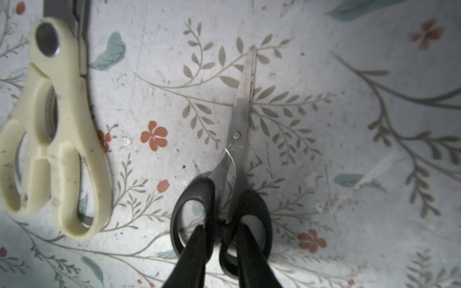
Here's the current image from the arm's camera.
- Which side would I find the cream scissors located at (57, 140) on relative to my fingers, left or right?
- Left
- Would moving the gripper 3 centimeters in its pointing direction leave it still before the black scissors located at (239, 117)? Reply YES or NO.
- NO
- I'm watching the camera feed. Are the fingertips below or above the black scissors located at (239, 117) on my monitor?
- Below
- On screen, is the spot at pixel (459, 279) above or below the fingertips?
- Below
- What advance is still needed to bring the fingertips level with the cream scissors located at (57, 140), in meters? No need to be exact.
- 0.02 meters
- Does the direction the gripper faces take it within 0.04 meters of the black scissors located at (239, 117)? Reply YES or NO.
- NO
